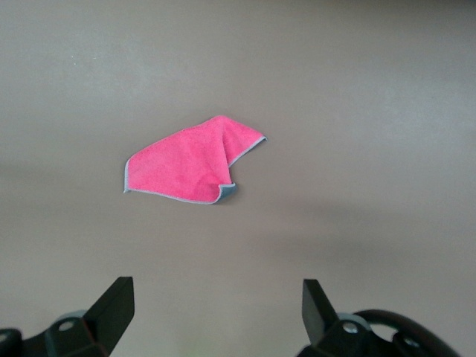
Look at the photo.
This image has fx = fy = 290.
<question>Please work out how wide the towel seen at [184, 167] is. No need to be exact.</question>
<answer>15cm</answer>
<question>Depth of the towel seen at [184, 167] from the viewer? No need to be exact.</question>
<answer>56cm</answer>
